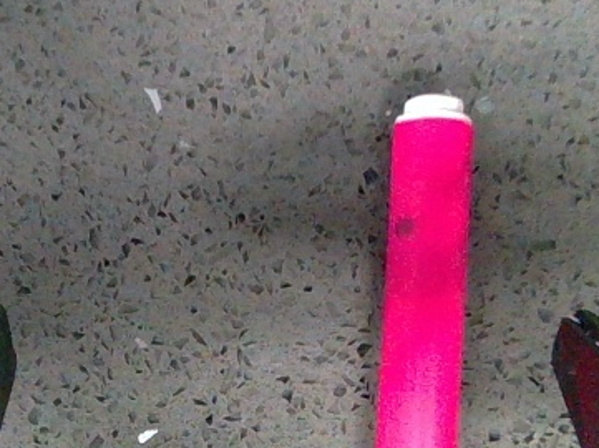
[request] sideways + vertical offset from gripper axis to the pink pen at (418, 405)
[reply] Right by 28 millimetres, then down by 23 millimetres
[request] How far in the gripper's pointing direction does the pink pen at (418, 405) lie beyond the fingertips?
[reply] 5 millimetres
